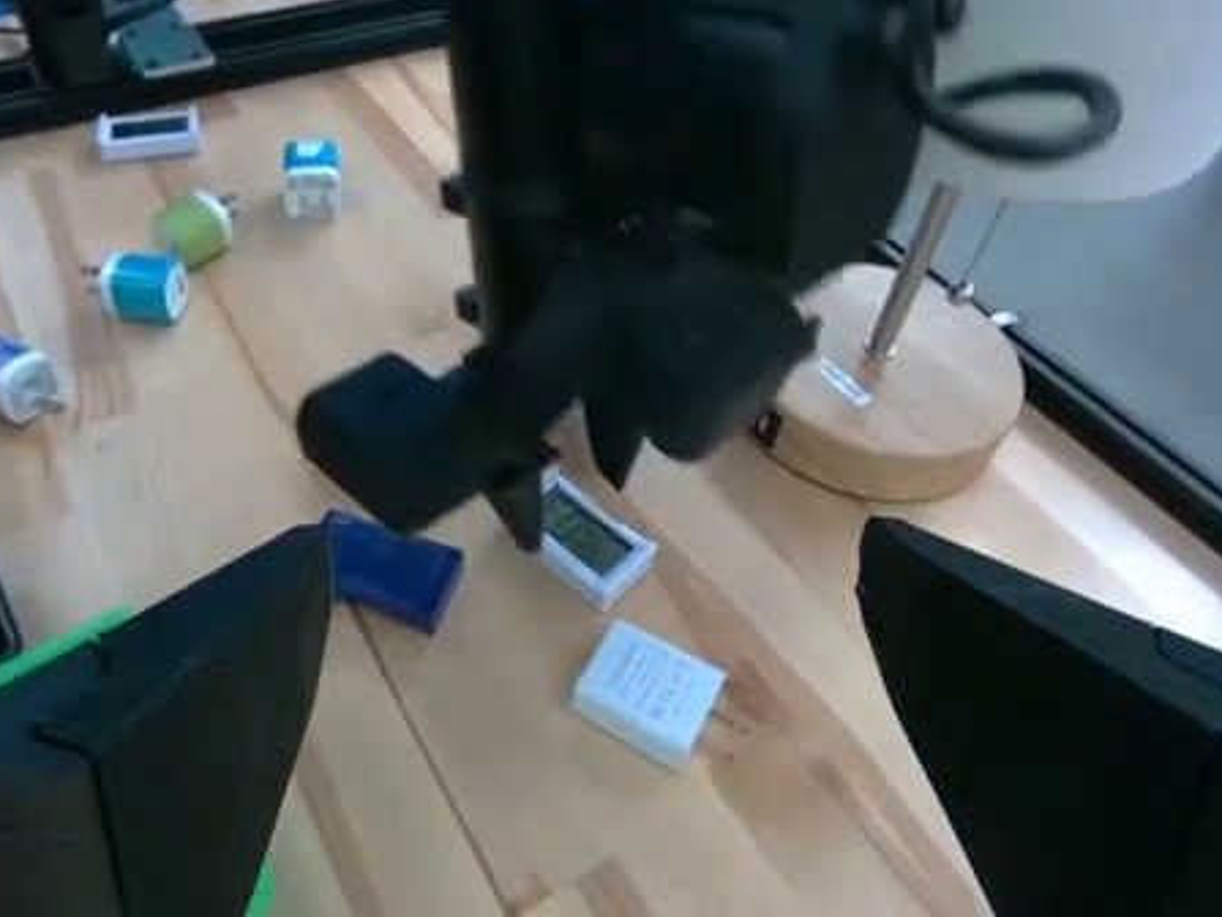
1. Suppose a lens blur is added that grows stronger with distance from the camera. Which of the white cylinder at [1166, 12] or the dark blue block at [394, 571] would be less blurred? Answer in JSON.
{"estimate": "the white cylinder"}
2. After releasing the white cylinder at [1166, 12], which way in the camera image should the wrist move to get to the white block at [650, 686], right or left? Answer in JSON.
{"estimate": "left"}
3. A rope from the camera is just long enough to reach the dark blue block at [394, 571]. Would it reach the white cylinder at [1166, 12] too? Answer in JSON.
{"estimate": "yes"}
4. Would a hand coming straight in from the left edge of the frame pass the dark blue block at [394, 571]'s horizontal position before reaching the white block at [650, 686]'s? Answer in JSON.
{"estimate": "yes"}
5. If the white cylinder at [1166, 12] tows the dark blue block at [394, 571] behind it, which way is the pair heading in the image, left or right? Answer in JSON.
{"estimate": "right"}
